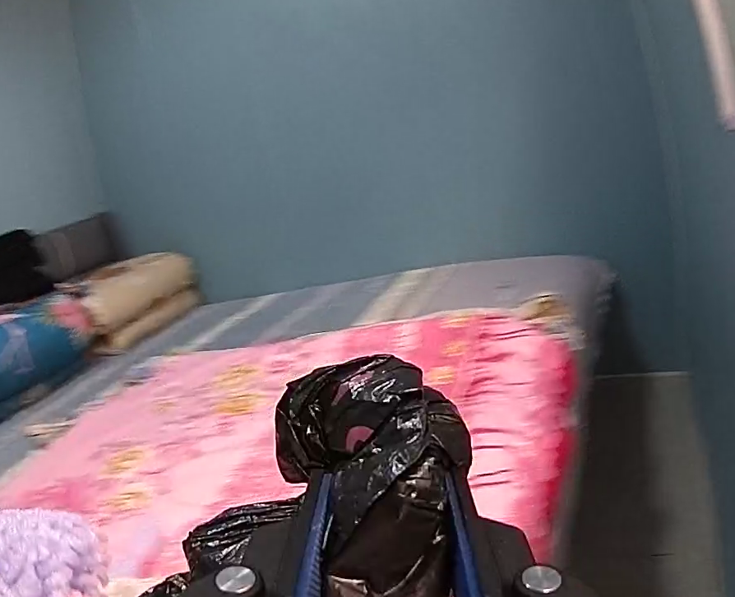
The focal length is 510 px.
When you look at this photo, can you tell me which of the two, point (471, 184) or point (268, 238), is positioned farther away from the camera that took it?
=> point (268, 238)
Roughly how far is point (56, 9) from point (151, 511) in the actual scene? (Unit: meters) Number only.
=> 3.02
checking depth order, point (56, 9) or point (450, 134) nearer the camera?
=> point (450, 134)
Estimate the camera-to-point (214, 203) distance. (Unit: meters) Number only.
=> 2.24
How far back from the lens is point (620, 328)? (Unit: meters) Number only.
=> 1.63
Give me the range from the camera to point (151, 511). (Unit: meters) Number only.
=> 0.71
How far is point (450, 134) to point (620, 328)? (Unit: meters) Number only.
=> 0.90
